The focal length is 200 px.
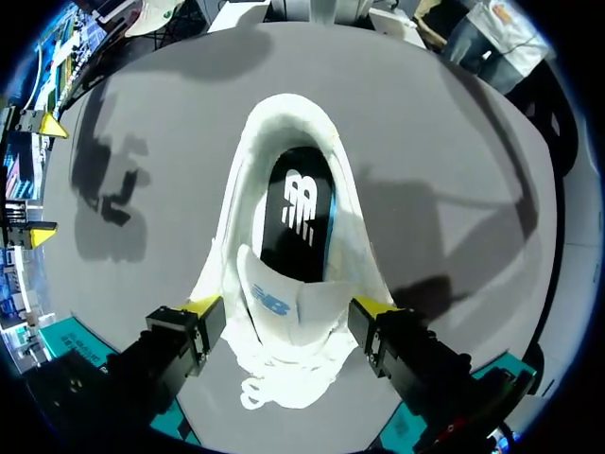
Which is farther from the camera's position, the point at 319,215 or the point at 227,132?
the point at 227,132

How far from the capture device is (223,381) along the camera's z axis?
209 millimetres

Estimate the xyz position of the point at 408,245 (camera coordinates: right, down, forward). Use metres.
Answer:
(0.128, 0.022, 0.200)

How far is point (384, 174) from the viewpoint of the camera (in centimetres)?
20.0

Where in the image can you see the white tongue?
(285, 305)

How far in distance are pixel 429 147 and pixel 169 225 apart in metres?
0.34

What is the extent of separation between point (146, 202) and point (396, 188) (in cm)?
30.7

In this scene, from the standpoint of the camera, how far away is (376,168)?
0.20m

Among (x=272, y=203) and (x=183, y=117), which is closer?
(x=272, y=203)

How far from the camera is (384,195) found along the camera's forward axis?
0.20m

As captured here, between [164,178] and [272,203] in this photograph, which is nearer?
[272,203]

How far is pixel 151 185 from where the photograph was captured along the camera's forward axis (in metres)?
0.21

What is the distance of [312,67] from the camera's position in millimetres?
199

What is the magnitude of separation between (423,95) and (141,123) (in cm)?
41.8

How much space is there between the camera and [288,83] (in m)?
0.20

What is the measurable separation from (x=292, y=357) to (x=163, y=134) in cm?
29.3

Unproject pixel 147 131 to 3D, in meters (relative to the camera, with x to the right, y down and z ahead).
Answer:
(-0.214, -0.137, 0.207)

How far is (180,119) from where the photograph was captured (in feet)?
0.67
